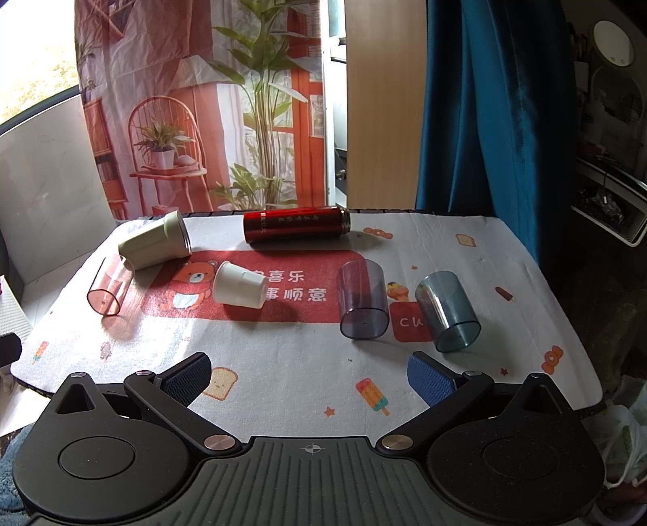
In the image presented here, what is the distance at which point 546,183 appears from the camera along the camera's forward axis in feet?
1.314

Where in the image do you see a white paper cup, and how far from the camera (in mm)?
(239, 291), 408 mm

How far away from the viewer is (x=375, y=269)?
1.323ft

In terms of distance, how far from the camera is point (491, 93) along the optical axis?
41.6 cm

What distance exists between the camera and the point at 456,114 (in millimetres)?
544

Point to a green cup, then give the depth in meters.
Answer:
[155,240], 0.490 meters

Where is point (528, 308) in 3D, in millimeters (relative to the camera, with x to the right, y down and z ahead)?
(356, 42, 405)

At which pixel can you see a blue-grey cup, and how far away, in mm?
[448, 309], 345 mm

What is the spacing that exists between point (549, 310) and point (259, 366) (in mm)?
473

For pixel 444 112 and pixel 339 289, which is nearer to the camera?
pixel 339 289

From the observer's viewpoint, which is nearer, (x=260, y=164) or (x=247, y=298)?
(x=247, y=298)

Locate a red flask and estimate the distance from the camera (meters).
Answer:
(294, 225), 0.541 meters

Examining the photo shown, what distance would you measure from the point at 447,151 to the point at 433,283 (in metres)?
0.414

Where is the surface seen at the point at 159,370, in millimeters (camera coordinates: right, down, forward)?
(-203, 116, 352)

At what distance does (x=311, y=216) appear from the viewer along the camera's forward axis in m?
0.542

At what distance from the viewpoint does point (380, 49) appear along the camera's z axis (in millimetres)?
610

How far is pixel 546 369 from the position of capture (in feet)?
1.028

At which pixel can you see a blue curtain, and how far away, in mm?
[485, 113], 461 mm

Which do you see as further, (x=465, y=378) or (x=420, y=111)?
(x=420, y=111)

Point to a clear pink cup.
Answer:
(110,291)

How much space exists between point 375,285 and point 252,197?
0.866 metres

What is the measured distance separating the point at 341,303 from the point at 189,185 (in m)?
1.054

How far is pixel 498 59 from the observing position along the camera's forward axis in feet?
1.130
